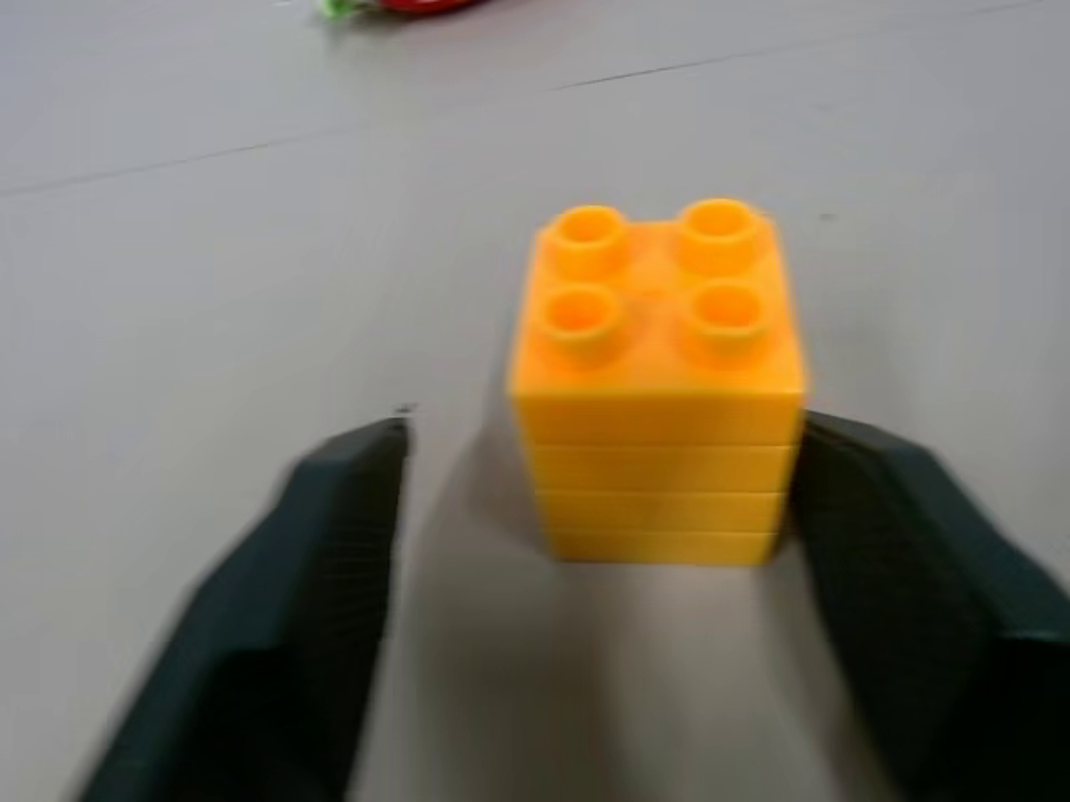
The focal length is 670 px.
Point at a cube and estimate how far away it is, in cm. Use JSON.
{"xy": [659, 376], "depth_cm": 7.3}
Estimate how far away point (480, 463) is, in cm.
11.0
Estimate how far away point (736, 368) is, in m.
0.07
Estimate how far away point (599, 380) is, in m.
0.07
